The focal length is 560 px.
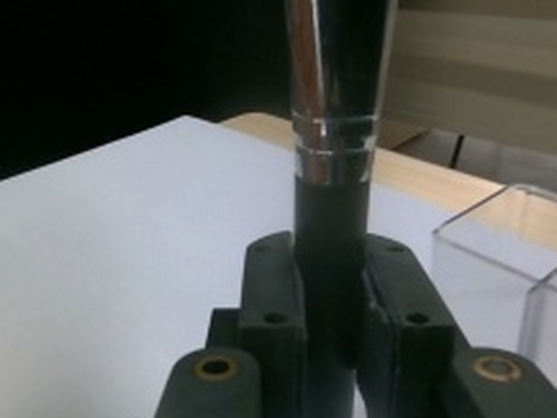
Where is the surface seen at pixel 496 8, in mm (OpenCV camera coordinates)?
(542, -496, 1417)

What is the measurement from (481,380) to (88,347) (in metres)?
0.30

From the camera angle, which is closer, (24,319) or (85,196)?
(24,319)

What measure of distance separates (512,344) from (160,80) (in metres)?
0.89

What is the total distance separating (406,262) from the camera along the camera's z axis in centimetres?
8.6

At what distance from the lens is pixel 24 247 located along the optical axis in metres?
0.44

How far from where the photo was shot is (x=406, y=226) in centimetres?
40.8

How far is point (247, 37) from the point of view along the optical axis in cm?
111.8

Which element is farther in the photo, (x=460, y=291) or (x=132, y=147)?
(x=132, y=147)

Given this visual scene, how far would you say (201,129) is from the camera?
0.63 metres

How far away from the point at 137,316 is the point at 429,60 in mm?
1442

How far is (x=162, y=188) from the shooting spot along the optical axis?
508mm

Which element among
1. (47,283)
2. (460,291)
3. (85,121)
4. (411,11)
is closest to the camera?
(460,291)

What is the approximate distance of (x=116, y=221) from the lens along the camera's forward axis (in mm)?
460

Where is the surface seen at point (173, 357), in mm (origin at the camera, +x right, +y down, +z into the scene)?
(-60, 84, 310)

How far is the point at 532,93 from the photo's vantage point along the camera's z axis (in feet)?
4.69

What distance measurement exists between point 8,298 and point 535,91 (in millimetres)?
1384

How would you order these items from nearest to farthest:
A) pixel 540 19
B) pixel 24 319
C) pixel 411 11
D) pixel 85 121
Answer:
1. pixel 24 319
2. pixel 85 121
3. pixel 540 19
4. pixel 411 11

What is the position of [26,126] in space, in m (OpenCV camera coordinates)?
(-0.381, -0.124, 0.847)

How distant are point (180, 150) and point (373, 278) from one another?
52.4cm

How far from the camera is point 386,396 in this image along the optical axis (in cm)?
7.5

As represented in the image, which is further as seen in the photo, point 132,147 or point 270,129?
point 270,129

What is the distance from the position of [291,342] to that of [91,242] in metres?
0.40
